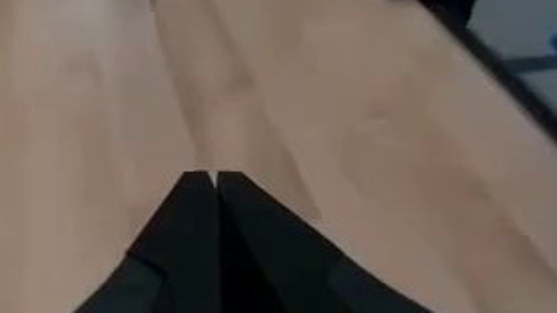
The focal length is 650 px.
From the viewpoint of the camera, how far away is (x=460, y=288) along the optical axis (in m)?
0.31

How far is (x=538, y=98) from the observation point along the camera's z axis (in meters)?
0.42

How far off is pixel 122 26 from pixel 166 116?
0.10 metres

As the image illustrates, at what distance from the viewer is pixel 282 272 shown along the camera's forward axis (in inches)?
2.89

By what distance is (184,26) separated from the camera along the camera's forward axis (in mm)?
433

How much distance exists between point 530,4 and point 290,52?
2.01m

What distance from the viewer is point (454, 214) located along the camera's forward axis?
344 millimetres

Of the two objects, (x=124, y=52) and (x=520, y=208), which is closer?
(x=520, y=208)

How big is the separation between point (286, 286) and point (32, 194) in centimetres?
26.5

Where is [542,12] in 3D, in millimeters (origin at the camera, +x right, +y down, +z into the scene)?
(818, -463, 2207)

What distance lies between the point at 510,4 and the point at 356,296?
2.32m

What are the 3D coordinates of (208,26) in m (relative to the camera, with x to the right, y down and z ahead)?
(-0.048, -0.089, 0.437)

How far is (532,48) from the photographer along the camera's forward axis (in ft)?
6.68

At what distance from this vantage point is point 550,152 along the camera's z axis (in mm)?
390

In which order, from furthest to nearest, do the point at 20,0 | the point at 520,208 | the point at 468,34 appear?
the point at 468,34 → the point at 20,0 → the point at 520,208

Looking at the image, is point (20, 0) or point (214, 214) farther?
point (20, 0)

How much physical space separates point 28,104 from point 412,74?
9.34 inches

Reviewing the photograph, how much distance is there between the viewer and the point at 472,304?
30.6 cm

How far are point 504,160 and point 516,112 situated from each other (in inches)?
1.88

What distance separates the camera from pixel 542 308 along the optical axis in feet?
1.02

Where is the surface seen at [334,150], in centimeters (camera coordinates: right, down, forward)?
(2.8, -0.4, 36.4)

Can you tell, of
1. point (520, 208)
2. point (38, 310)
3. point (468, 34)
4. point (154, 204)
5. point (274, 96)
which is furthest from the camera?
point (468, 34)

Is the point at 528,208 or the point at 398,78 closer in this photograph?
the point at 528,208
